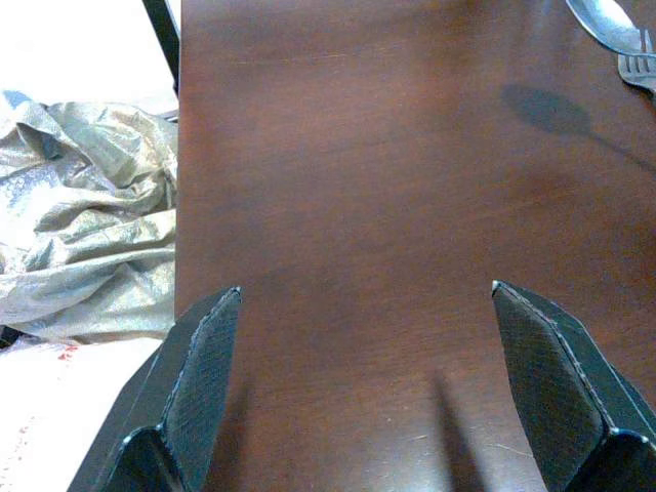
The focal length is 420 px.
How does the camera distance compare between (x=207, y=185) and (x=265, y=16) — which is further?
(x=265, y=16)

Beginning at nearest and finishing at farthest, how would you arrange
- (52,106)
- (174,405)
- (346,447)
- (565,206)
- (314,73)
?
(174,405) → (346,447) → (565,206) → (314,73) → (52,106)

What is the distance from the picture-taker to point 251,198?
0.762 feet

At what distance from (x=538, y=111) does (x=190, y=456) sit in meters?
0.263

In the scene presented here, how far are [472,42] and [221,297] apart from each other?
31.2cm

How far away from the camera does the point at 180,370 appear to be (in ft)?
0.238

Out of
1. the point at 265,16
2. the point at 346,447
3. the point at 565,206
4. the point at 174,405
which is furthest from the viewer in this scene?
the point at 265,16

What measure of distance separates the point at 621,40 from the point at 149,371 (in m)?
0.278

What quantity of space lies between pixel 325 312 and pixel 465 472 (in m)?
0.076

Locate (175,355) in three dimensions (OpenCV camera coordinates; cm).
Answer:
(-2.9, 2.0, 7.6)

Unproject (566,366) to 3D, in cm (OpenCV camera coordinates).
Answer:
(4.2, 2.2, 7.4)

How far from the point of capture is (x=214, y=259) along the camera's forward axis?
0.671 feet

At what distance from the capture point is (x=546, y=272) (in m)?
0.175

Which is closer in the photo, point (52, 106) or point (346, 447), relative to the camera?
point (346, 447)

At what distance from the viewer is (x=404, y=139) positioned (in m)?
0.251

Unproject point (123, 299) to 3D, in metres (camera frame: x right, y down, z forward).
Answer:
(-0.337, 0.089, 0.674)

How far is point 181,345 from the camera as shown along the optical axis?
7.9cm

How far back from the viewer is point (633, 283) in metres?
0.166

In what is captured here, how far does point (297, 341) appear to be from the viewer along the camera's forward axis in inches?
6.57

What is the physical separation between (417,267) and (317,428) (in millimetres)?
80

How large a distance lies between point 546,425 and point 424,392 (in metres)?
0.070

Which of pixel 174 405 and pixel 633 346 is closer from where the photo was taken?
pixel 174 405

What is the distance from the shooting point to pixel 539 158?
224 millimetres
